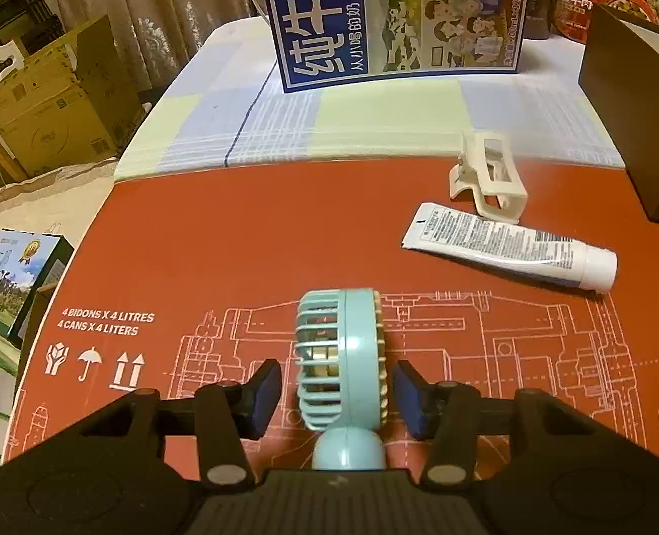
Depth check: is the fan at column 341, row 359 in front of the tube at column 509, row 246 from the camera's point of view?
Yes

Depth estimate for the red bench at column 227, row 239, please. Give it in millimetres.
262 mm

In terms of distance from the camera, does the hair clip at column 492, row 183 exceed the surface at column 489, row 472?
Yes

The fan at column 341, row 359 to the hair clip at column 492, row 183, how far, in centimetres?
16.4 cm

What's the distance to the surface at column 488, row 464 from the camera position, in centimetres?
15.2 cm

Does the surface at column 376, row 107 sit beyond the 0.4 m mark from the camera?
No

